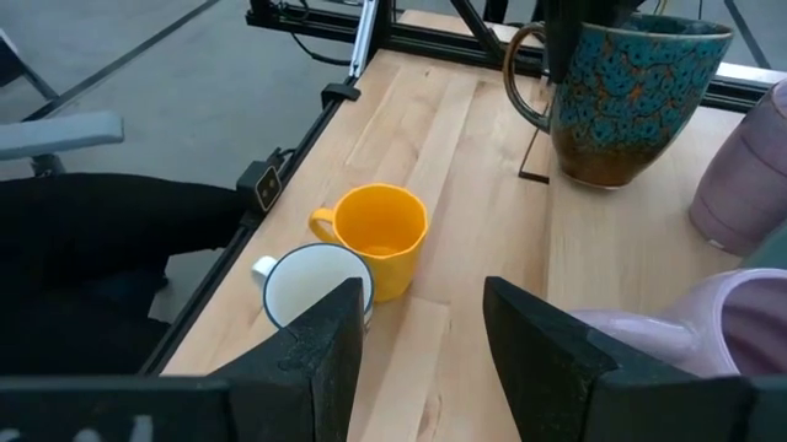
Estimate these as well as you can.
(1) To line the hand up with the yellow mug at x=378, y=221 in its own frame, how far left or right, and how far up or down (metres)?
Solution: Left: 0.025 metres, then down: 0.089 metres
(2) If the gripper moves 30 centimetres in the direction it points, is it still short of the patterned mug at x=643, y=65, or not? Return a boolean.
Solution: False
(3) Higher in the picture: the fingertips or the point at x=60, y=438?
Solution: The fingertips
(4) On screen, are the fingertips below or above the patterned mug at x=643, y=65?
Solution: Below
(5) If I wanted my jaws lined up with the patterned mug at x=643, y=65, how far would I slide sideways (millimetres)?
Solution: Right: 147 millimetres
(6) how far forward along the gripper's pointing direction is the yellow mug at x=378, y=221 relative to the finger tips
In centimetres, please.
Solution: 29.7 centimetres
